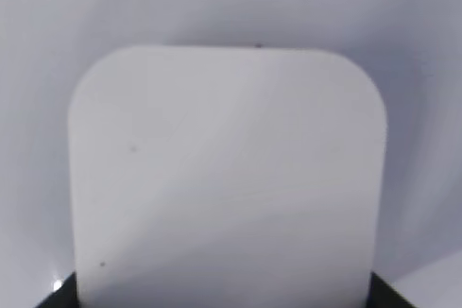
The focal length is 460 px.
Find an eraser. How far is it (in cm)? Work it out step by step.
Location: (223, 196)
Edge pixels: (75, 243), (374, 243)
Apparent size = 374 - 75 = 299 px
Actual size ≈ 6.0 cm
Distance = focal length × actual size / apparent size = 460 × 6.0 / 299 = 9.2 cm
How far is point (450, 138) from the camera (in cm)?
10.4
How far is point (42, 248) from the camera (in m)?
0.120
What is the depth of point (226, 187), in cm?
9.0
